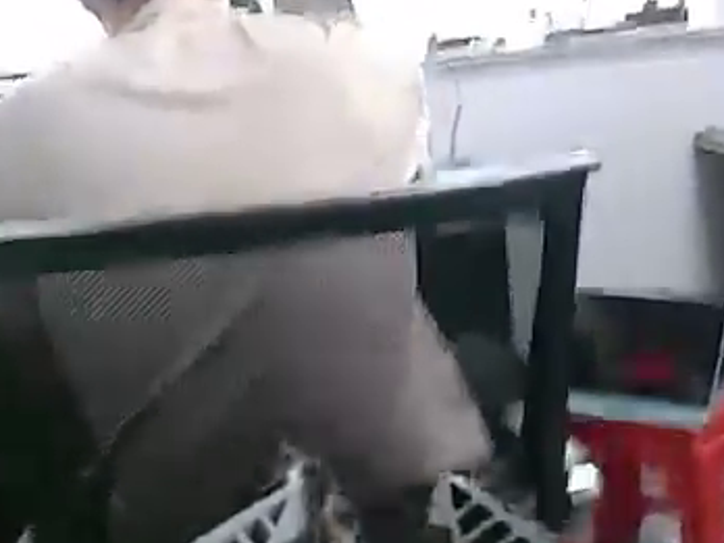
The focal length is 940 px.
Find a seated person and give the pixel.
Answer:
(207, 196)

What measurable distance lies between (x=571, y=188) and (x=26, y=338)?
430 mm

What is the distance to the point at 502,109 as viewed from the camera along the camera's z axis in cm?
255.8

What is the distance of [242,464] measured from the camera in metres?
0.791

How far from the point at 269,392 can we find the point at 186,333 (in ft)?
0.272

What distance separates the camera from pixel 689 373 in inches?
60.45

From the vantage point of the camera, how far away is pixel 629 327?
5.406 ft

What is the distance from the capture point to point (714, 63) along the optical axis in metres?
2.596

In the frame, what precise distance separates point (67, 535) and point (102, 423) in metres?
0.100

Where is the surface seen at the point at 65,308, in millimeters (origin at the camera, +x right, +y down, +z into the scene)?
(-230, 29, 730)

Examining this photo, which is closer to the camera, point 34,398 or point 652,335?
point 34,398

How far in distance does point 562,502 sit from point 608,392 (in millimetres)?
816

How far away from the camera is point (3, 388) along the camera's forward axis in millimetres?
722

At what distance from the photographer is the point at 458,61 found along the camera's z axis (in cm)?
253.2

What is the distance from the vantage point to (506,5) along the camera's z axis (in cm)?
268.7

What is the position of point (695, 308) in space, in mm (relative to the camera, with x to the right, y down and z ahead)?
(563, 63, 1581)
